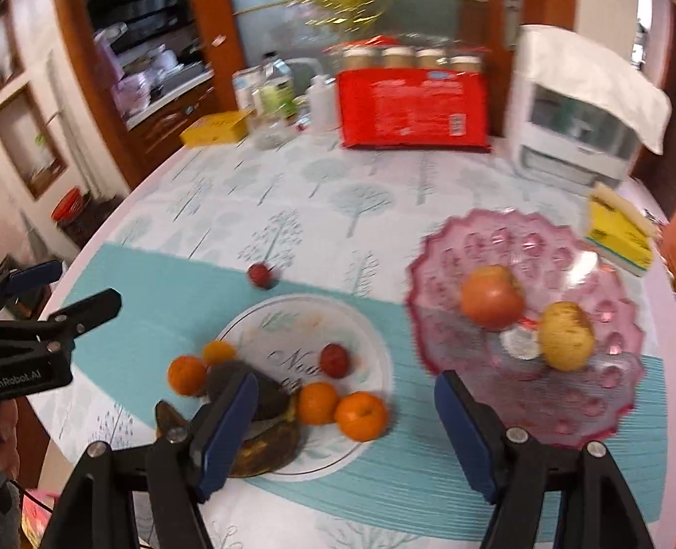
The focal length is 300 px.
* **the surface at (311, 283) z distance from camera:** 358 mm.
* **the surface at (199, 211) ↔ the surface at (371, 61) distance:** 405 mm.
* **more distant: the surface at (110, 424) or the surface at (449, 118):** The surface at (449, 118).
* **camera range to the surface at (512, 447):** 61 mm.
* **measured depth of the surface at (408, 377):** 275 mm.
